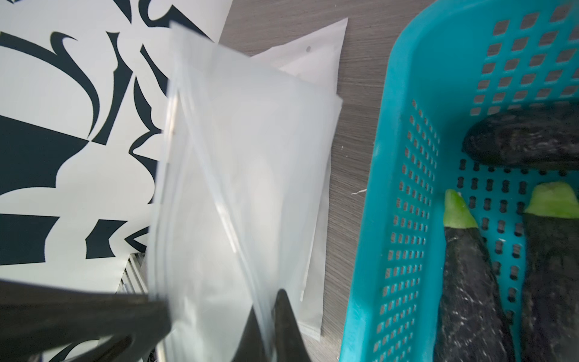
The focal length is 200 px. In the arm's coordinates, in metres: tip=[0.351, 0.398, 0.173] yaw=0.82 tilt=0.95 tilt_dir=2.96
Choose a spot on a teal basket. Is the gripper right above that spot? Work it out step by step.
Teal basket: at (483, 57)
Going straight down, the gripper lands at: (368, 271)
Gap right in the image ≈ 0.104 m
Gap up in the image ≈ 0.132 m
Image right, in the arm's axes = (cos(yaw), sin(yaw)) = (cos(0.82), sin(0.82)) = (0.682, 0.731)
Image up, in the arm's axes = (-sin(yaw), cos(yaw)) = (-0.731, 0.682)
Move = gap right · image right + gap up · image up = 0.104 · (0.682, 0.731) + 0.132 · (-0.731, 0.682) = (-0.026, 0.166) m
New position = tip + move = (0.351, 0.398) + (-0.026, 0.166) = (0.325, 0.564) m
Distance to move = √((-0.026)² + 0.166²) = 0.168 m
Lined up (within 0.02 m)? 0.168 ≥ 0.02, so no
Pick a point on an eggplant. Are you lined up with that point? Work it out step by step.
Eggplant: at (473, 332)
Going straight down, the gripper lands at: (368, 271)
Gap right in the image ≈ 0.071 m
Gap up in the image ≈ -0.028 m
Image right, in the arm's axes = (cos(yaw), sin(yaw)) = (cos(0.82), sin(0.82)) = (0.682, 0.731)
Image up, in the arm's axes = (-sin(yaw), cos(yaw)) = (-0.731, 0.682)
Move = gap right · image right + gap up · image up = 0.071 · (0.682, 0.731) + (-0.028) · (-0.731, 0.682) = (0.069, 0.033) m
New position = tip + move = (0.351, 0.398) + (0.069, 0.033) = (0.420, 0.431) m
Distance to move = √(0.069² + 0.033²) = 0.076 m
Lined up (within 0.02 m)? 0.076 ≥ 0.02, so no
